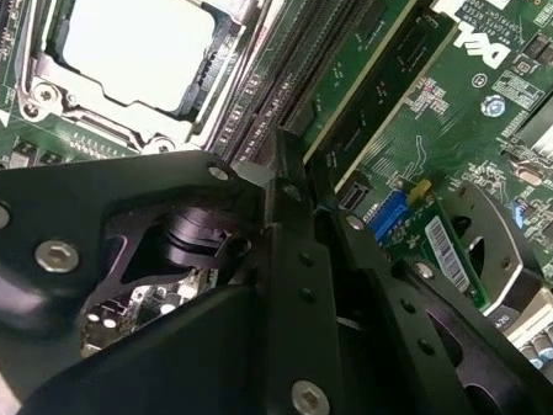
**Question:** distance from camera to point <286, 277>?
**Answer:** 0.086 m

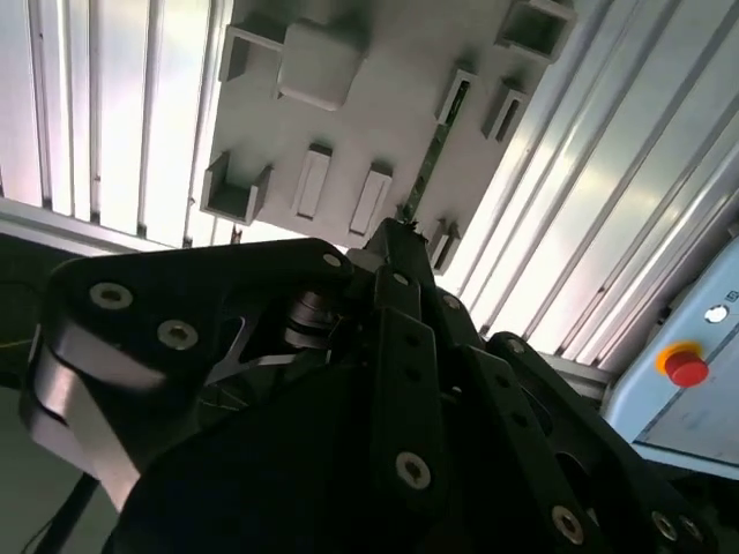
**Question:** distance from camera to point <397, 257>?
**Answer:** 0.142 m

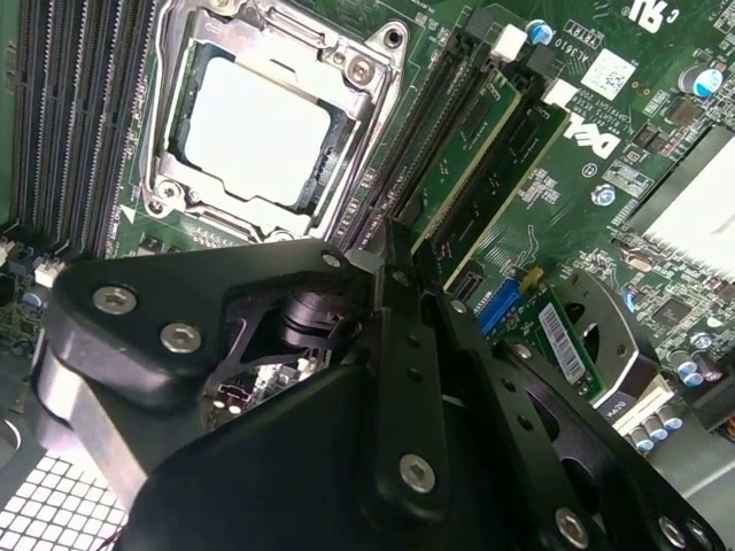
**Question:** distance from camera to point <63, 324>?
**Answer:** 0.066 m

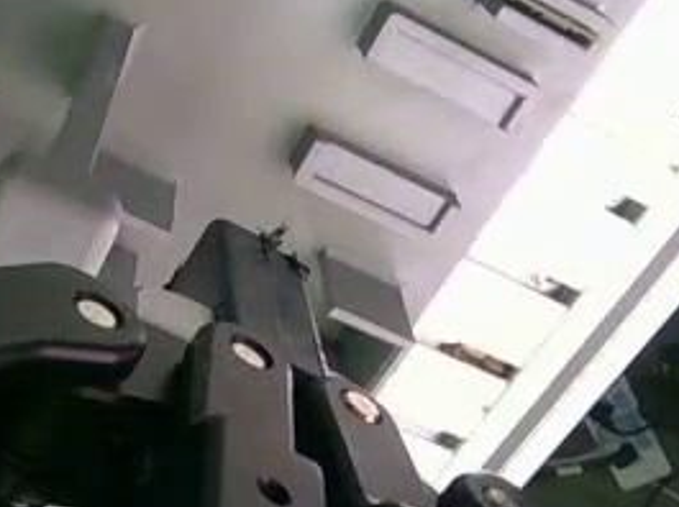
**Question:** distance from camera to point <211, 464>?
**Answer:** 0.091 m

